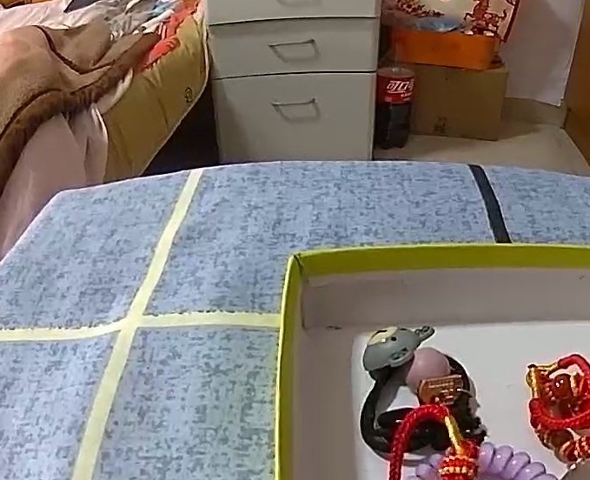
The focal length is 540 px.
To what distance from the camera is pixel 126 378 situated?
0.593 feet

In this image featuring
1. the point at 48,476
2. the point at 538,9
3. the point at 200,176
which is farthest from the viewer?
the point at 538,9

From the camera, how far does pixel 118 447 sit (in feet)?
0.515

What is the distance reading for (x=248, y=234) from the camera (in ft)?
0.810

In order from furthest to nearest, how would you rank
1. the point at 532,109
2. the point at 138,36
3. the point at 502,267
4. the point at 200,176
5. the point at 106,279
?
the point at 532,109 → the point at 138,36 → the point at 200,176 → the point at 106,279 → the point at 502,267

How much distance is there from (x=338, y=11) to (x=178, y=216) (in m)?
0.983

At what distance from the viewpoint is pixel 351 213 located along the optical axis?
0.253 m

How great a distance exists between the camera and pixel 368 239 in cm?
23.6

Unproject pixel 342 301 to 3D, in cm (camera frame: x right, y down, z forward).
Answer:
(1.7, 2.1, 18.4)

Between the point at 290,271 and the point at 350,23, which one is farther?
the point at 350,23

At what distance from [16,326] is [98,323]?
4.4 centimetres

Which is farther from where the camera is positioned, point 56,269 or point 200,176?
point 200,176

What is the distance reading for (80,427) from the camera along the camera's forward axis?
0.541 feet

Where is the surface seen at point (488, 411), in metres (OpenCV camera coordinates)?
(0.061, 0.053, 0.154)

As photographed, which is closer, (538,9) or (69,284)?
(69,284)

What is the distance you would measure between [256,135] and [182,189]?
41.07 inches

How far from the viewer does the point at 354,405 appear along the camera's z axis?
161 millimetres

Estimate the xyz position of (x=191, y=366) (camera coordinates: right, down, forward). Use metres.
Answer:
(-0.037, 0.042, 0.183)

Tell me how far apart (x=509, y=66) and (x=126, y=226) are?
158.6cm

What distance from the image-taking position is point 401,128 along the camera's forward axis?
4.673 feet

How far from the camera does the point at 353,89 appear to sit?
122.5cm

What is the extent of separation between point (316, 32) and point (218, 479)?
1.134m

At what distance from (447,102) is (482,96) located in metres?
0.100
